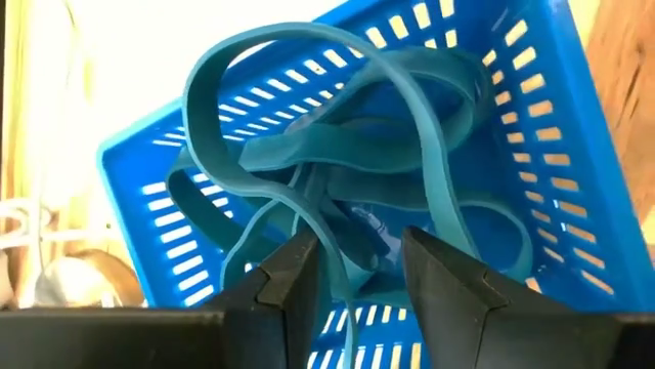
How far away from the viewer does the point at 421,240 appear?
0.091m

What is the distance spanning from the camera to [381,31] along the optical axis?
95 mm

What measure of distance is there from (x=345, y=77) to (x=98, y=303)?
20.1 cm

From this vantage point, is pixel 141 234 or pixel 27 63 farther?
pixel 27 63

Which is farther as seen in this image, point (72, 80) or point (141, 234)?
point (72, 80)

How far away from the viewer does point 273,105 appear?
0.129 metres

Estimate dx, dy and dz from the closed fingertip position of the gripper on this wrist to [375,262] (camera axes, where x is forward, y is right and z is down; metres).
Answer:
(0.032, 0.009, 0.013)

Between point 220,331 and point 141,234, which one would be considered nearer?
point 220,331

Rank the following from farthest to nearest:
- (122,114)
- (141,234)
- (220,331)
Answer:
(122,114) → (141,234) → (220,331)

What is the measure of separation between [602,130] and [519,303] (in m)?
0.042

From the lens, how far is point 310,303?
88 millimetres

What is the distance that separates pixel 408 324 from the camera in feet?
0.470

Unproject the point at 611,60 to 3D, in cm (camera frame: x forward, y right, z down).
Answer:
(11.0, 9.5, -4.2)

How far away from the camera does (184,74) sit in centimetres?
17.1

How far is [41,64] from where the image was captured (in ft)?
0.679

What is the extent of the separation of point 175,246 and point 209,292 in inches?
0.99

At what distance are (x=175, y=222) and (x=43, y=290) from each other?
0.153 metres

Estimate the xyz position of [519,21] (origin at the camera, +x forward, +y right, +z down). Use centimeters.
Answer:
(8.3, 4.8, -4.2)

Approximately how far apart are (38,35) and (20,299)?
0.623 ft

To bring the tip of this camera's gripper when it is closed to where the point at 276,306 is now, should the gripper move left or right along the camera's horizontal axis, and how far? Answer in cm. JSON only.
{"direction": "left", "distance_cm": 2.0}

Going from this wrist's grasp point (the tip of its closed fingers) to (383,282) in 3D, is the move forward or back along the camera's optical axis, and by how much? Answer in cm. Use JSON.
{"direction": "forward", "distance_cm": 3.5}

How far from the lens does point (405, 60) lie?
3.70 inches

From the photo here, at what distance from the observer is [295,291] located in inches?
2.77

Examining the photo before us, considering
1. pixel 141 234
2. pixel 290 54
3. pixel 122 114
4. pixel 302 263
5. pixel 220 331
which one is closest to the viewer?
pixel 220 331

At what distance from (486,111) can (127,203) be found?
135mm

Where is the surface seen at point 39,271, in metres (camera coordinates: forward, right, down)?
(0.226, -0.200, 0.058)

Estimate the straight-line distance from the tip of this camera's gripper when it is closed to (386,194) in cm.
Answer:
2.9
